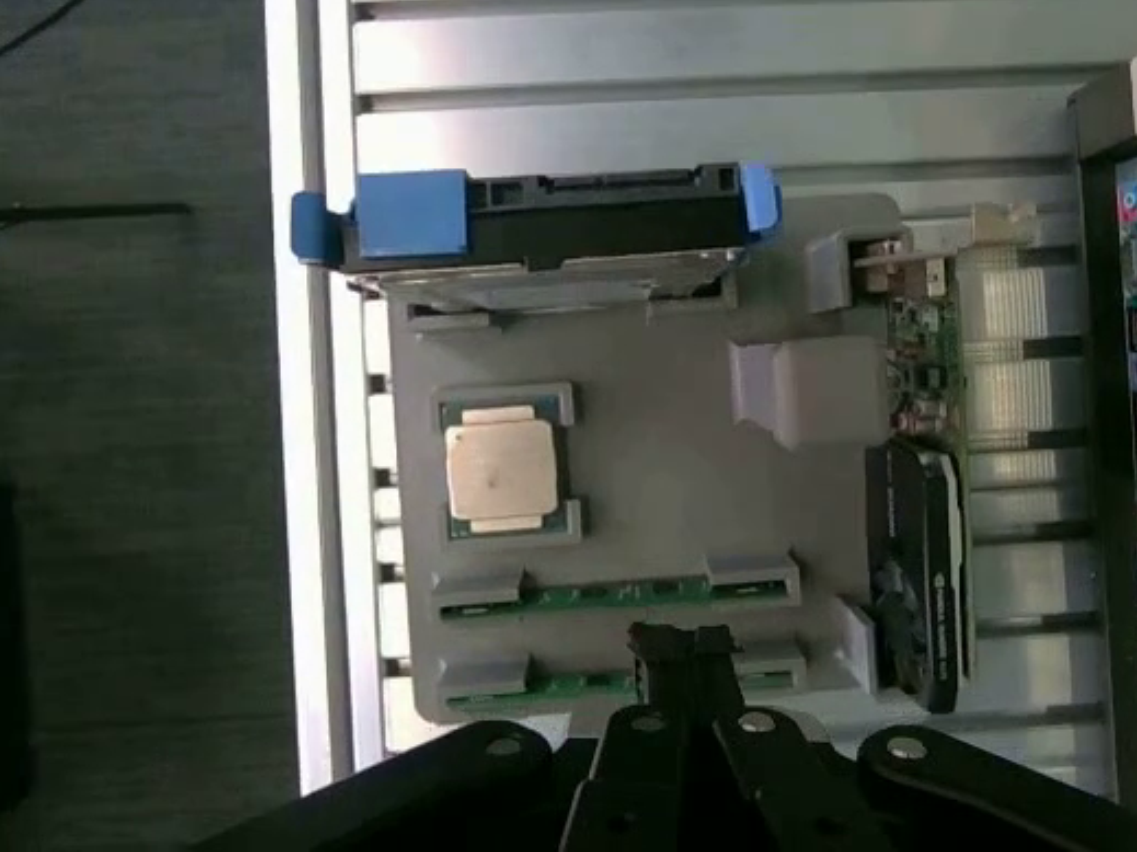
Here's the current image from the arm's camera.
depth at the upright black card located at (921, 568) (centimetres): 29.1
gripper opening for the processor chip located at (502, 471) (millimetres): 44
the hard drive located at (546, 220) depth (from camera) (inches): 8.4
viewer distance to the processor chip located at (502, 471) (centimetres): 34.3
